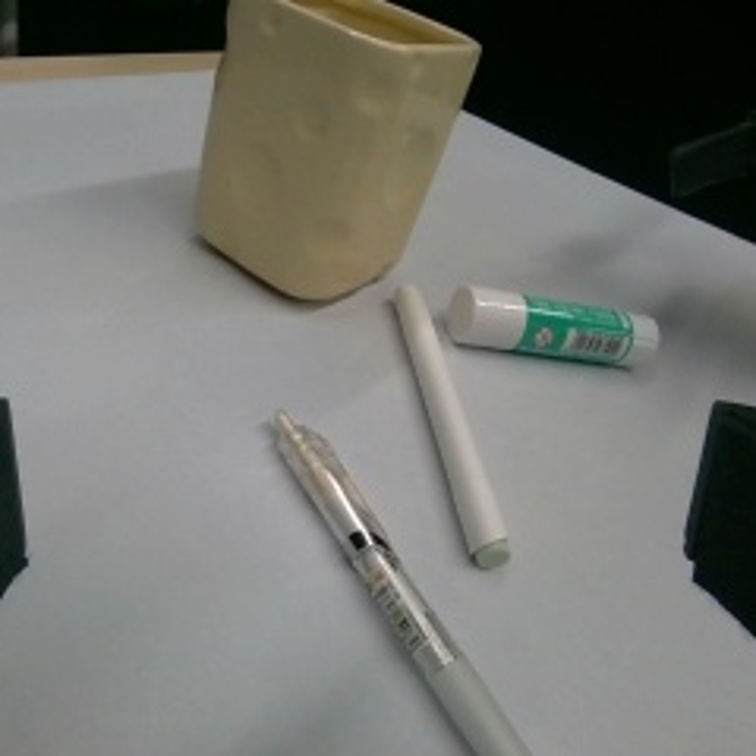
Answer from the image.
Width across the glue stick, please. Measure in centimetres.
2.4 centimeters
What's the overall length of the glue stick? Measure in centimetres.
10.0 centimeters
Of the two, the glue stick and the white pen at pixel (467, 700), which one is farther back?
the glue stick
